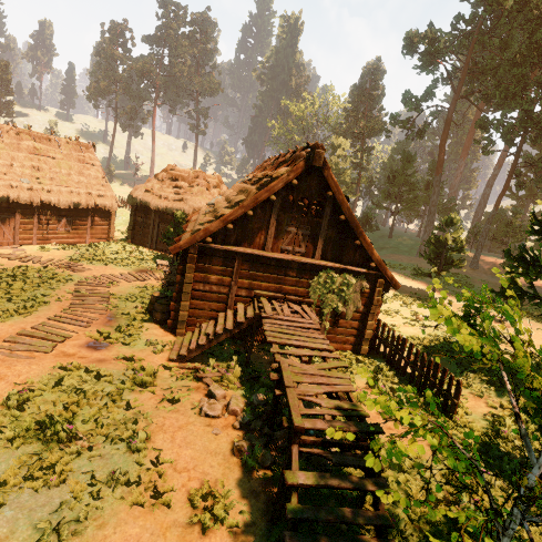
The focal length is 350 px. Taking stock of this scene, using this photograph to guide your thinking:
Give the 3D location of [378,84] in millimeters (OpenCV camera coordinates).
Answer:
(16144, -27975, 52590)

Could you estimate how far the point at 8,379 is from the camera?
354 inches

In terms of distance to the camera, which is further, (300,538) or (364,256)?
(364,256)

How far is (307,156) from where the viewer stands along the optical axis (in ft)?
42.4

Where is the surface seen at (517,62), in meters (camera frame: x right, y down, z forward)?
(21.33, -18.09, 30.22)

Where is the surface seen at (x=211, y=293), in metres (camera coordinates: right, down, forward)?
(-2.32, 0.85, 13.82)

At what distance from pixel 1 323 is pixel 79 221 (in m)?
17.8

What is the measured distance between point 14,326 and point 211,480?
30.5 feet

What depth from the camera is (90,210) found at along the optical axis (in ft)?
93.0

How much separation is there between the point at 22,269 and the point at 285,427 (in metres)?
18.4

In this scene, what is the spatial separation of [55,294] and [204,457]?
11415 mm

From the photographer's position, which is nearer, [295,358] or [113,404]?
[113,404]

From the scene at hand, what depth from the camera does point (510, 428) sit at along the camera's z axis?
33.2ft

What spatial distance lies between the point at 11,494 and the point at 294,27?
302 feet

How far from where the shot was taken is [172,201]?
25.9m

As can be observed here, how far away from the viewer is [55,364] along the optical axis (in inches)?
400

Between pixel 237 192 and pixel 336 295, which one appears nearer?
pixel 336 295

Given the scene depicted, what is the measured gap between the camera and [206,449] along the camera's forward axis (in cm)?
779

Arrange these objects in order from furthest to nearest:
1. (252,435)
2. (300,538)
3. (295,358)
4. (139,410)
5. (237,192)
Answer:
(237,192)
(295,358)
(139,410)
(252,435)
(300,538)

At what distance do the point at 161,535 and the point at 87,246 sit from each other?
23.2m

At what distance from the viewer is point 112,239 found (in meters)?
30.5

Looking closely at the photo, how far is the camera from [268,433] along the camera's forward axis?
323 inches

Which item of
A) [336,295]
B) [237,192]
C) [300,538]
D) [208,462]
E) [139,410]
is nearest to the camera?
[300,538]
